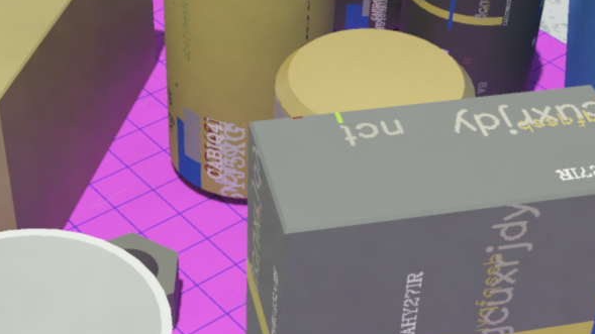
Prompt: How far would I have to move to get from the surface at 173,115 to the surface at 28,237 in a straight line? In m, please. Use a full sentence.
Response: distance from the surface at 173,115 to the surface at 28,237 is roughly 0.140 meters

Prompt: How far would I have to move to get from the surface at 323,31 to the surface at 245,48 in a straight line? In m, please. Use a full sentence.
Response: distance from the surface at 323,31 to the surface at 245,48 is roughly 0.036 meters

Prompt: How far would I have to move to get from the surface at 534,259 to the surface at 428,281 in a straight line? In m, please. Use a full sentence.
Response: distance from the surface at 534,259 to the surface at 428,281 is roughly 0.026 meters

Prompt: Estimate the camera's range to the surface at 190,25. In m, please. Use a full sentence.
Response: The camera is separated from the surface at 190,25 by 0.478 meters.

Prompt: Tell me which of the surface at 28,237 and the surface at 245,48 is more distant from the lens. Use a full sentence.
Response: For the surface at 28,237 versus the surface at 245,48, the deeper object is the surface at 245,48.

Prompt: Quick one: depth of the surface at 173,115? In m, please. Use a full sentence.
Response: The surface at 173,115 appears at a camera distance of 0.520 meters.

Prompt: Please verify whether the lens is less than 0.11 meters from the surface at 428,281. Answer yes or no.
Response: No

Prompt: What is the depth value of the surface at 323,31? In m, please. Use a full sentence.
Response: The surface at 323,31 sits 0.491 meters from the camera.

